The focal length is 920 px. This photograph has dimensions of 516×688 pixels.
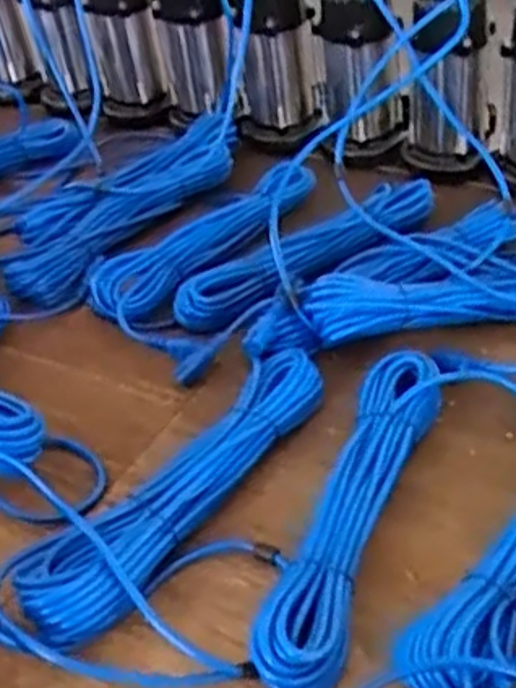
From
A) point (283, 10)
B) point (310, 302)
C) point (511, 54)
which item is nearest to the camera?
point (310, 302)

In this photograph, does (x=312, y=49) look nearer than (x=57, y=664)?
No

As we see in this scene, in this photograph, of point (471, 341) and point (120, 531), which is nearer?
point (120, 531)

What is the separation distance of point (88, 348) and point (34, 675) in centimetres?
43.5

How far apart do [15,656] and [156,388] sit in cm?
32.9

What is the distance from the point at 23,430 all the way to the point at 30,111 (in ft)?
3.055

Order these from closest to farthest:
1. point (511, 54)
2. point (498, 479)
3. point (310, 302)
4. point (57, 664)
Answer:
point (57, 664)
point (498, 479)
point (310, 302)
point (511, 54)

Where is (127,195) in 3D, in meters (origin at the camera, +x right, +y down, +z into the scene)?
(-0.166, -0.190, 1.182)

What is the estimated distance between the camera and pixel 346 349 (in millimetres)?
946

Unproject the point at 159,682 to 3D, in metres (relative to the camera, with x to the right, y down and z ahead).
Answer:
(-0.071, 0.245, 0.682)

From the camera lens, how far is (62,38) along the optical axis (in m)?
1.472

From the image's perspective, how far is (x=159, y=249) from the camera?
104.9 cm

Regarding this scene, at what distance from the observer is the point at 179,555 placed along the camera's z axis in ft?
2.487

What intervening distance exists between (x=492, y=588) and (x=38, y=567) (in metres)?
0.347

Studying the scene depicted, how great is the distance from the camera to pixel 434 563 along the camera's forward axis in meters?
0.761

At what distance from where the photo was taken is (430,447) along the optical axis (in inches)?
33.11

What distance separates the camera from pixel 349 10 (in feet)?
3.924

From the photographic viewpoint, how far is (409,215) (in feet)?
3.652

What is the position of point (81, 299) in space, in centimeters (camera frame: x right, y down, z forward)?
(-20.2, -5.2, 106.9)

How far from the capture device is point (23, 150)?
4.407 feet

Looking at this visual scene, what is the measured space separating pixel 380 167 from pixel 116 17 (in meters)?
0.466

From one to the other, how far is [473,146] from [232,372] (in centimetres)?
49.2

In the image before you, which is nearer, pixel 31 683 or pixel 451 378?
pixel 31 683
